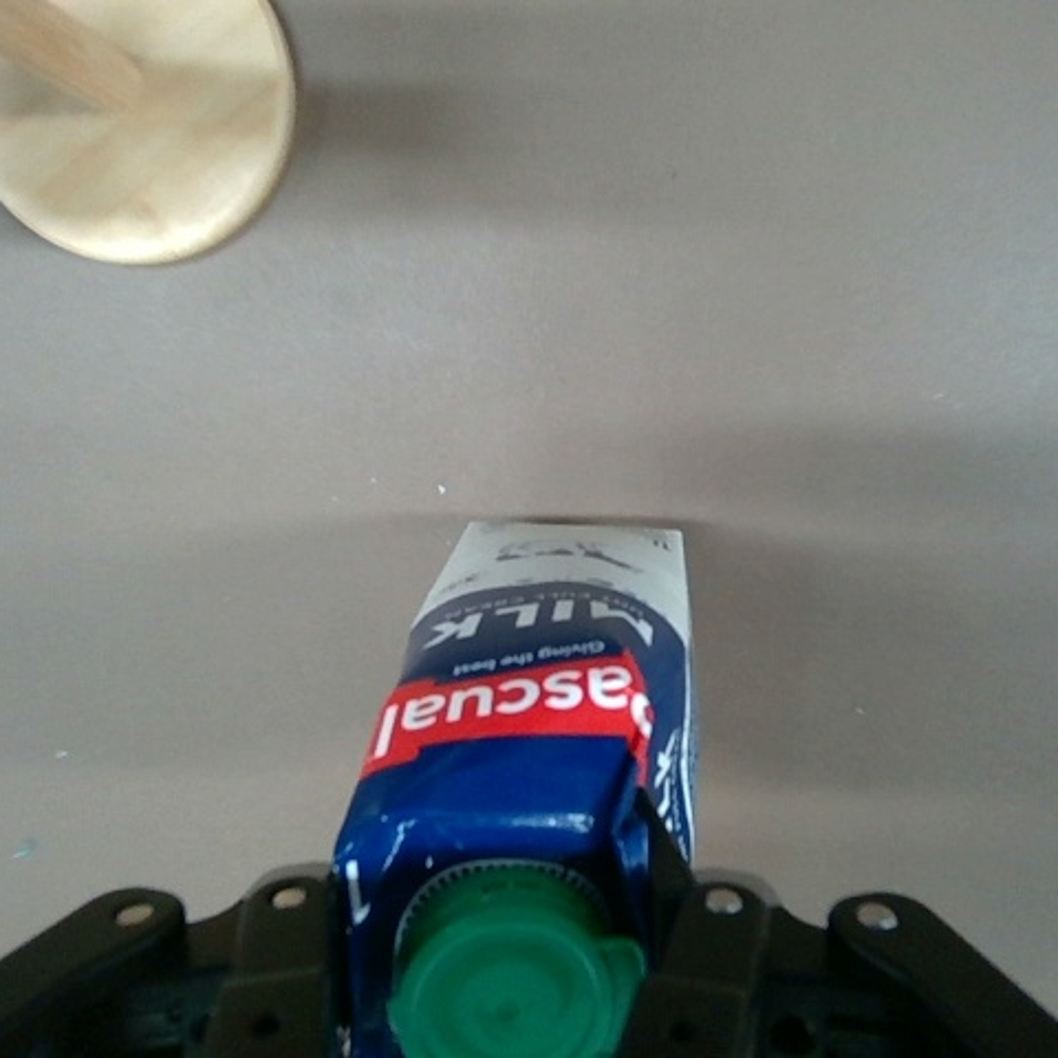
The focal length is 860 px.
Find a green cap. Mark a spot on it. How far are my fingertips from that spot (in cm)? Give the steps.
Where the fingertips would meet: at (522, 861), depth ≈ 16.4 cm
Green cap: at (512, 970), depth ≈ 11.3 cm
Forward = object depth - fingertip depth = 11.3 - 16.4 = -5.1 cm
Right of the fingertips ≈ 0.2 cm
Down from the fingertips ≈ -0.5 cm
Distance = sqrt(forward^2 + right^2 + down^2) = sqrt((-5.1)^2 + 0.2^2 + (-0.5)^2) = 5.1 cm
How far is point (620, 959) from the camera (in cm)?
11.7
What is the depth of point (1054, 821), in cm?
36.9
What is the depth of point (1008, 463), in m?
0.340
